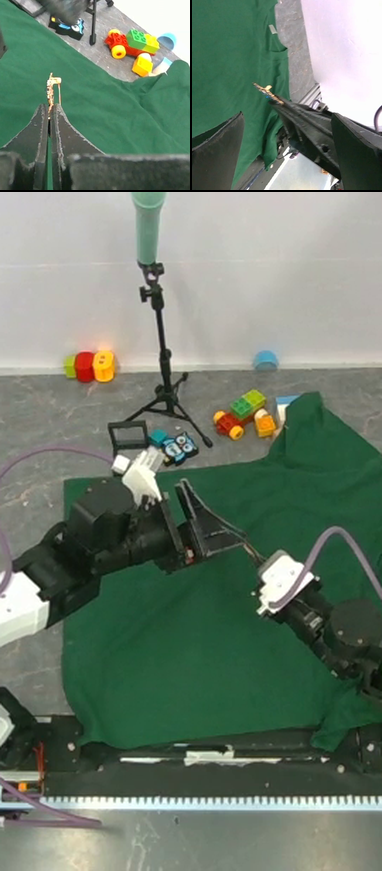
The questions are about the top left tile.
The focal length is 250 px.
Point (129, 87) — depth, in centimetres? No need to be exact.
around 46 cm
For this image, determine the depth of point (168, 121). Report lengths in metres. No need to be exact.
around 0.46 m
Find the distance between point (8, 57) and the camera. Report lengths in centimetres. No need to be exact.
around 37 cm
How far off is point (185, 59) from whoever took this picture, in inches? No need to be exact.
around 26 in
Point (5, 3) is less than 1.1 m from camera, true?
yes
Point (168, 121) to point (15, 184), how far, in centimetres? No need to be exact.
around 44 cm
